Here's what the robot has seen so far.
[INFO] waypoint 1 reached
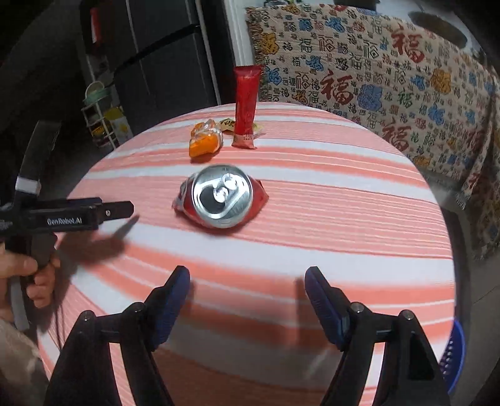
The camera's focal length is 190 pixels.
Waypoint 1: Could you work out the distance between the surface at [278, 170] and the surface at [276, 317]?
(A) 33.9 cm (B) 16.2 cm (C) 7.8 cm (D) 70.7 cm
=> (B) 16.2 cm
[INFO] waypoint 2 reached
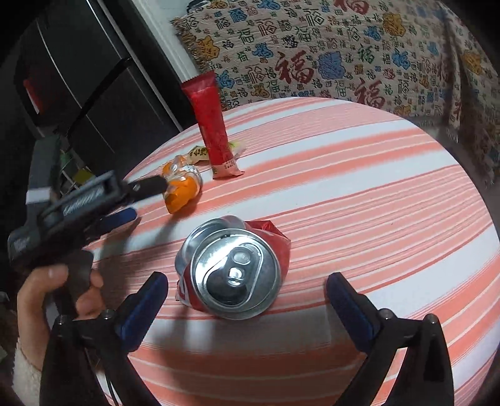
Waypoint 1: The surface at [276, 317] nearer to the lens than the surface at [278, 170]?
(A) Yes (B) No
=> (A) Yes
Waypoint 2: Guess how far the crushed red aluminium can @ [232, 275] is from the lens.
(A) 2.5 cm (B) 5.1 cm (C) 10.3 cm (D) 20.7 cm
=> (C) 10.3 cm
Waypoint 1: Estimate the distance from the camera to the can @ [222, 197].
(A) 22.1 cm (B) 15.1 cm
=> (B) 15.1 cm
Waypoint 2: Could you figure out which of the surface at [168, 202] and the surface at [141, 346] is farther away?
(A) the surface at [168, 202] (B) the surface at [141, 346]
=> (A) the surface at [168, 202]
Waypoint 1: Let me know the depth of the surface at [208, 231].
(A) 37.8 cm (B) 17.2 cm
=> (B) 17.2 cm
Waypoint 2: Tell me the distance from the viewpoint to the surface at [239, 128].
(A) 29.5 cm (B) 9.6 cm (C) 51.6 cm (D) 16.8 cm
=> (A) 29.5 cm
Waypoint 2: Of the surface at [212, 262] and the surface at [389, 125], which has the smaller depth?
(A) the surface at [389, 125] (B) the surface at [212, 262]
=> (B) the surface at [212, 262]
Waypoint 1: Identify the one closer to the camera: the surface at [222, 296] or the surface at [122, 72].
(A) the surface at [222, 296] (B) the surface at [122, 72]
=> (A) the surface at [222, 296]
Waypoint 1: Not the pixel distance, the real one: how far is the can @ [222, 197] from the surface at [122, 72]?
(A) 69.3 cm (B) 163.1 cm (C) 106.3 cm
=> (C) 106.3 cm
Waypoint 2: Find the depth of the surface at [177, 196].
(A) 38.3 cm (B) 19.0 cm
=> (B) 19.0 cm
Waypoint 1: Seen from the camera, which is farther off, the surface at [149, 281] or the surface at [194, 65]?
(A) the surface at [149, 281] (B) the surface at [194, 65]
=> (B) the surface at [194, 65]
